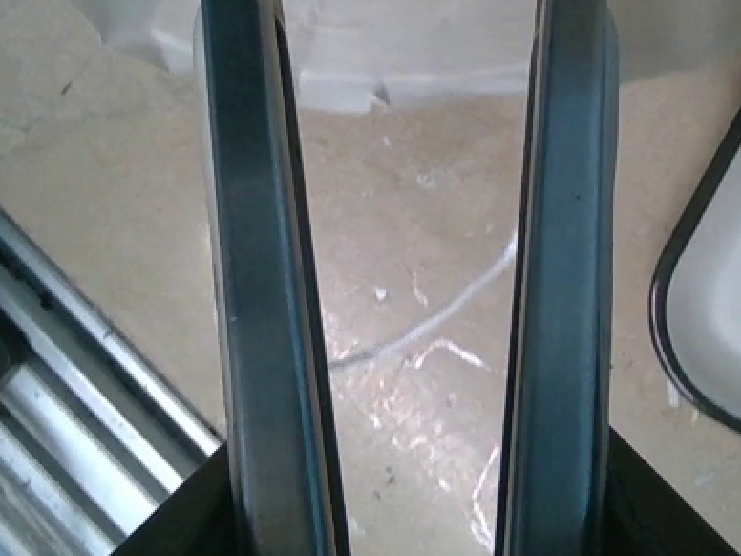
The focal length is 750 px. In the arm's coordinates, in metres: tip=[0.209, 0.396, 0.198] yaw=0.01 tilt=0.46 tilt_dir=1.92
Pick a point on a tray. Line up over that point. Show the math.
Tray: pixel (736, 321)
Going straight down, the gripper lands at: (506, 262)
Offset right in the image ~ 0.082 m
Offset up in the image ~ -0.020 m
Image right, in the arm's axes = (cos(yaw), sin(yaw)) = (cos(0.01), sin(0.01)) = (1.000, 0.010)
Image up, in the arm's axes = (-sin(yaw), cos(yaw)) = (-0.010, 1.000)
Move = offset right * image right + offset up * image up = 0.082 * (1.000, 0.010) + (-0.020) * (-0.010, 1.000) = (0.082, -0.019) m
Target = tip + move = (0.209, 0.396) + (0.082, -0.019) = (0.291, 0.377) m
Distance to move = sqrt(0.082**2 + (-0.019)**2) = 0.084 m
Lined up to begin with (within 0.02 m)? 0.084 >= 0.02, so no
